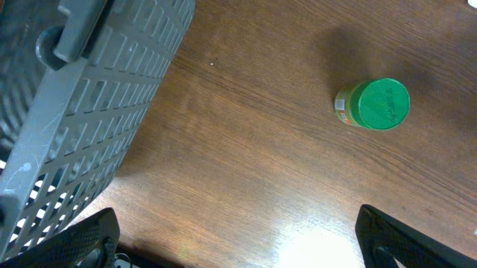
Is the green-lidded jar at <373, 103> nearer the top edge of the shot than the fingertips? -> Yes.
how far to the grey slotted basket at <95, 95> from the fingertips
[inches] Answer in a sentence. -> Right now, the grey slotted basket at <95, 95> is 6.1 inches from the gripper tips.
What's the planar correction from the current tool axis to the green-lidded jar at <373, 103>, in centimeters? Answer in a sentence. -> It's 16.9 centimeters to the right and 2.7 centimeters down in the gripper's frame.
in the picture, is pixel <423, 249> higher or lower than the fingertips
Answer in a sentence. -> Pixel <423, 249> is lower in the picture.
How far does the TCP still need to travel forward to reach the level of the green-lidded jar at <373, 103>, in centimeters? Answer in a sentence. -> Ignoring sideways offset, the green-lidded jar at <373, 103> is ahead of the fingertips along the tool axis by 22.0 centimeters.
